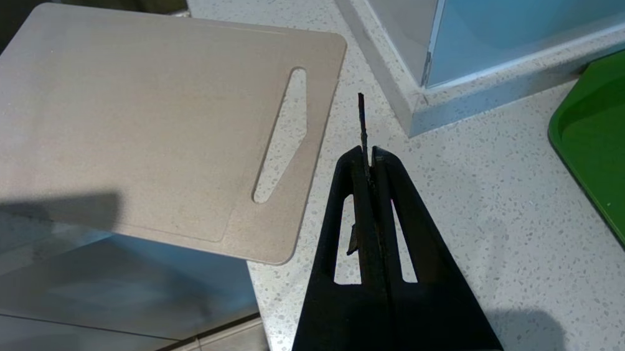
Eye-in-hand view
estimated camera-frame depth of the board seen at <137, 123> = 391 mm
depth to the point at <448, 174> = 347 mm
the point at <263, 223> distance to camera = 340 mm
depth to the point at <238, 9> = 440 mm
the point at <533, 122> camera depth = 360 mm
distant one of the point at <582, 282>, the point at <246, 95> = the point at <246, 95>
